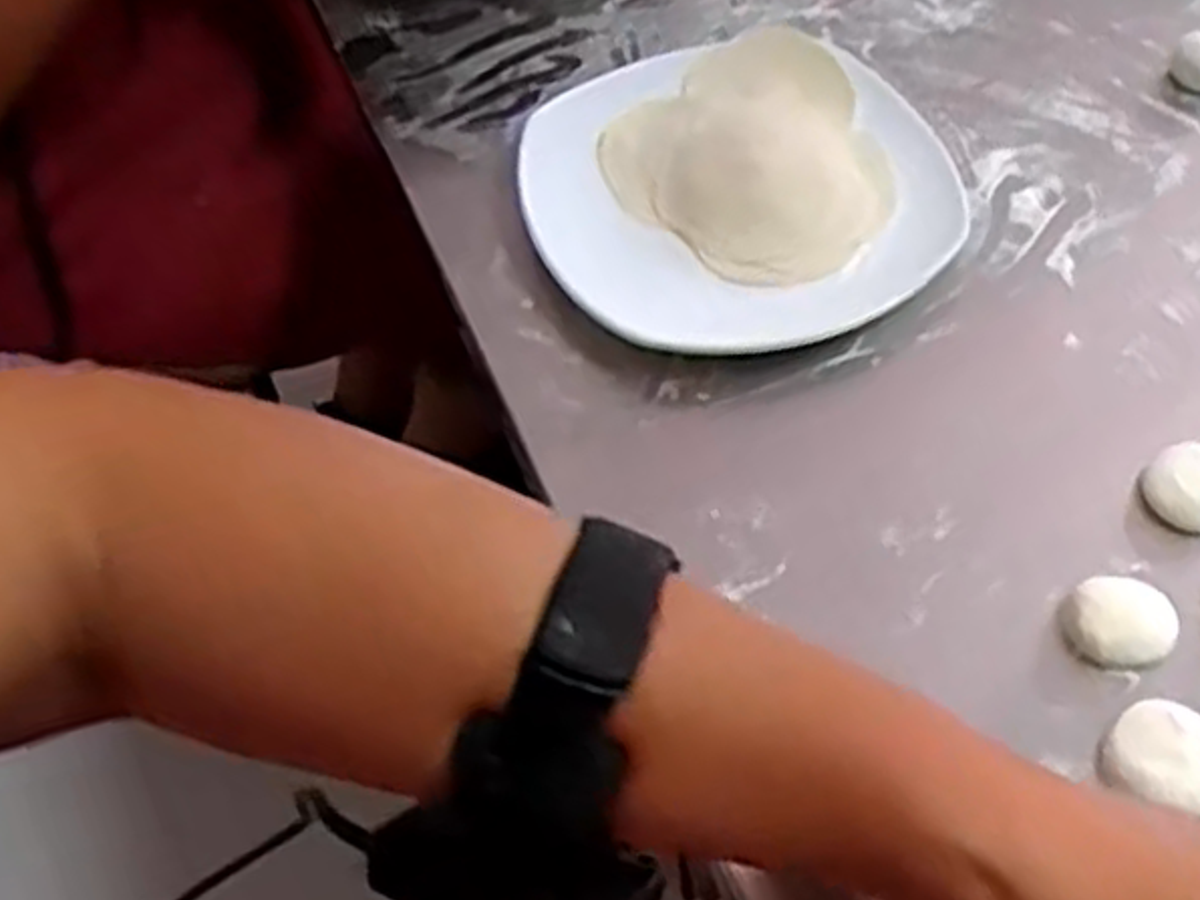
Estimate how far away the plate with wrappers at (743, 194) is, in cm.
55.1
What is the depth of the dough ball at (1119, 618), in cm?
44.9
